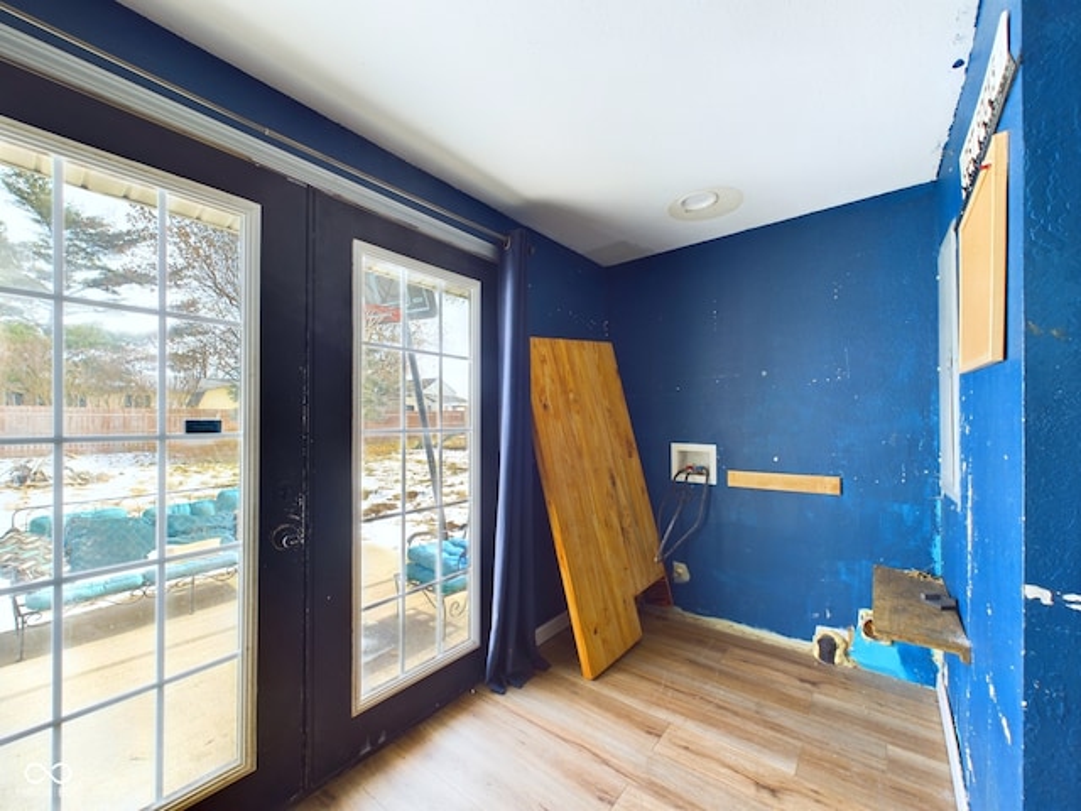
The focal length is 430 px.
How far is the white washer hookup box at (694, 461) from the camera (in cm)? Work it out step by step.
Edge pixels: (670, 463), (717, 463)
True size: about 29.9 cm
Size in pixels = 717 - 670 = 47 px
Depth = focal length * true size / size in pixels = 430 * 29.9 / 47 = 273.6 cm
